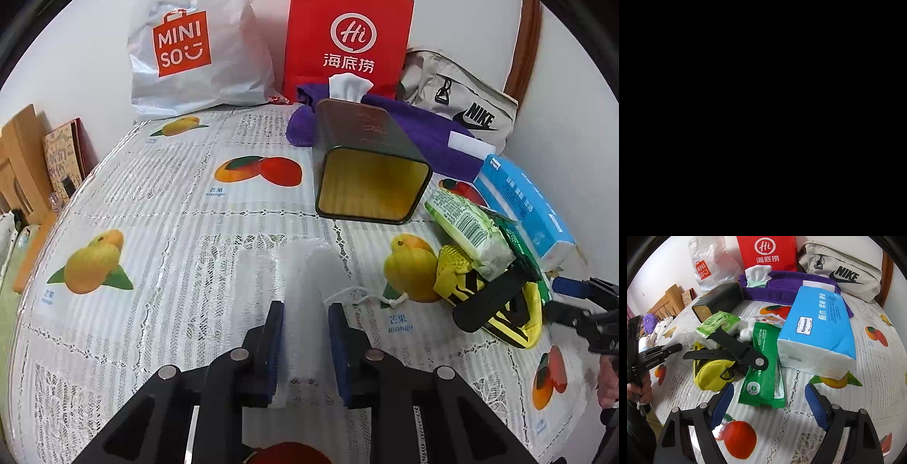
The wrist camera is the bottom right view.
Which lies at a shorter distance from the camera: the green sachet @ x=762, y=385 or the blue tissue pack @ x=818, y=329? The blue tissue pack.
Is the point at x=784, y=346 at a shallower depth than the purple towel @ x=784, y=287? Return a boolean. True
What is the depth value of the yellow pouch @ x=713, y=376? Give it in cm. 12.3 centimetres.
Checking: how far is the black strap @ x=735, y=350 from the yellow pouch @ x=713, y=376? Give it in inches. 1.8 inches.
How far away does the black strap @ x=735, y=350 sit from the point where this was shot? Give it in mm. 136 millimetres.
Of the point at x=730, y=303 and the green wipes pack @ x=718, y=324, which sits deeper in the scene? The point at x=730, y=303.
